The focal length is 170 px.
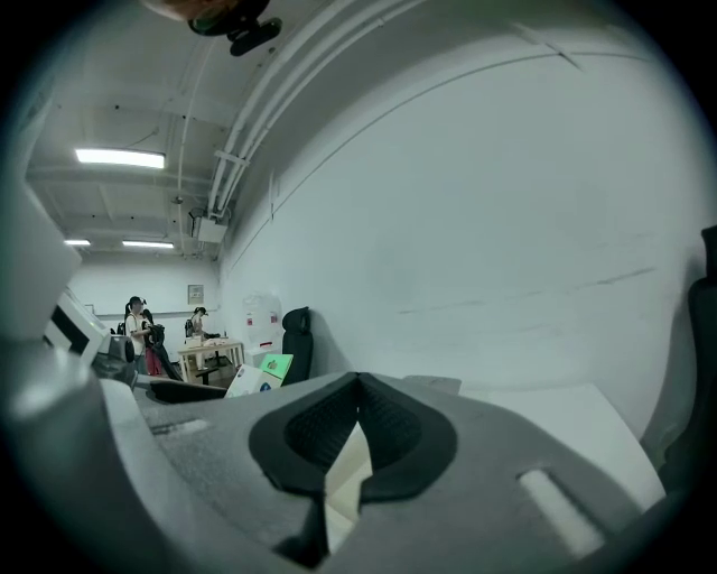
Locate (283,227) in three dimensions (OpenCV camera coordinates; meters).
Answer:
(-0.682, -0.538, 1.379)

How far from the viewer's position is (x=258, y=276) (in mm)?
1766

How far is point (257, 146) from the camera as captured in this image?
1.23 meters

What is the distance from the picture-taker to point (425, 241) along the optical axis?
635 millimetres

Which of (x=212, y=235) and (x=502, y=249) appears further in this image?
(x=212, y=235)

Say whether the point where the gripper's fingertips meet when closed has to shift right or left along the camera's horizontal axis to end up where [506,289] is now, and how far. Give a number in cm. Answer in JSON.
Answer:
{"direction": "right", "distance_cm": 48.4}

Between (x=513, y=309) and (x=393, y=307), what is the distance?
0.45 m

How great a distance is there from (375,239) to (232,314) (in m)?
3.32

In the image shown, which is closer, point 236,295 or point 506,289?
point 506,289

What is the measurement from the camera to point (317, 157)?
111.4 centimetres

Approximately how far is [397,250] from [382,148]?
23.04 inches

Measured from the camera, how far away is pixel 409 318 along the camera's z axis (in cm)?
67.5

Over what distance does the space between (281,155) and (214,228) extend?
2032 mm

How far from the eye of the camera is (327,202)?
3.308ft

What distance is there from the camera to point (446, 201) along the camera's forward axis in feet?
1.89

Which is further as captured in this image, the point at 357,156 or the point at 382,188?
the point at 357,156

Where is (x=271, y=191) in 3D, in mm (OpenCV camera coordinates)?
(-984, -1065, 1593)

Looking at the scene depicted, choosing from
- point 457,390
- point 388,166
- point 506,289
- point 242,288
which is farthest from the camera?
point 242,288

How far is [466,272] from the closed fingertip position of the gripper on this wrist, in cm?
58.4

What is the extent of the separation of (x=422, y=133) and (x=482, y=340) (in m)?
0.93

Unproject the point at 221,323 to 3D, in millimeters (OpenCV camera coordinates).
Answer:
(-3813, 979, 3803)

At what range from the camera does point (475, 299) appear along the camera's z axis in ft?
1.70

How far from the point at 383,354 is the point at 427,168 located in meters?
0.85

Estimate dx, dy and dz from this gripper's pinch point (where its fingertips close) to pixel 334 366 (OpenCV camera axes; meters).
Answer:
(-0.152, 0.419, 0.852)

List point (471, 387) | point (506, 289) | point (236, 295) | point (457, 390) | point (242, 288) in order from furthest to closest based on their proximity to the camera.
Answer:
1. point (236, 295)
2. point (242, 288)
3. point (471, 387)
4. point (506, 289)
5. point (457, 390)

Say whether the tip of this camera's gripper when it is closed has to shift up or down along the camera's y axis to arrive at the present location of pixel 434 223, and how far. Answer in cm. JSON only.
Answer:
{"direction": "up", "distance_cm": 30.4}

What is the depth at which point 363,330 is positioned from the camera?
2.703 feet
